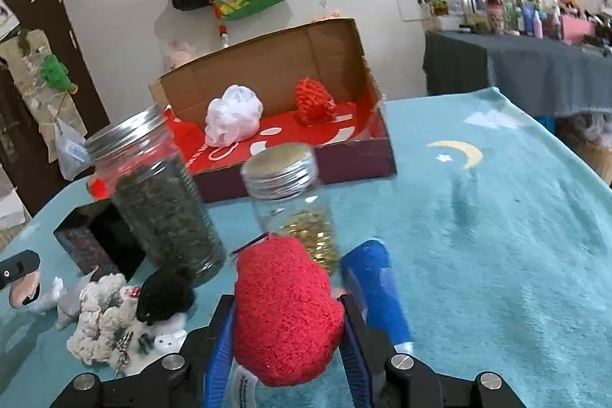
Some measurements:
I need to know whether the fuzzy red plush near (288, 319) is too wide for fingers that open to 0.76 in. Is it?
Yes.
If the fuzzy red plush near (288, 319) were pushed to the box near (351, 147), would it move closer to the viewer or farther from the viewer?
Farther.
As the image shows it, is the box near (351, 147) left or right of the black plush near (165, 295)?
Right.
